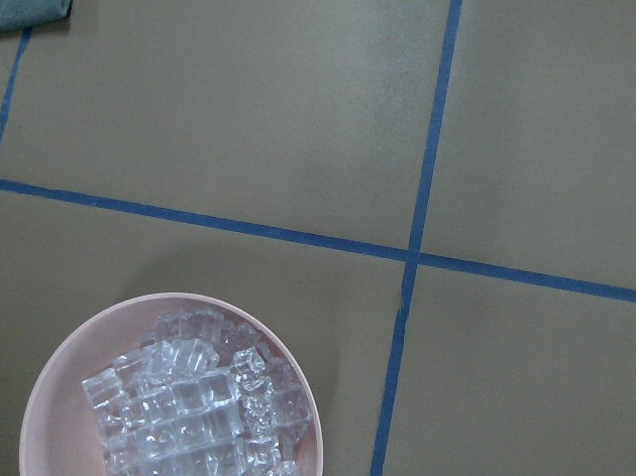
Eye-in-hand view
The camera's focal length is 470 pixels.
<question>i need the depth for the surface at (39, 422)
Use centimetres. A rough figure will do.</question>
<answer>Approximately 32 centimetres.</answer>
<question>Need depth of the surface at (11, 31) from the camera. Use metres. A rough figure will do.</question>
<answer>About 0.46 metres from the camera.</answer>
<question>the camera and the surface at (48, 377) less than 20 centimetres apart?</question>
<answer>nope</answer>
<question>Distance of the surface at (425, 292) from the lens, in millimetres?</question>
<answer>Maybe 392 millimetres.</answer>
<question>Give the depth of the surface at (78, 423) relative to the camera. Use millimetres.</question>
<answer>That's 351 millimetres.</answer>
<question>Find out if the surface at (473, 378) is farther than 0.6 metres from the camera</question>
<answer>nope</answer>
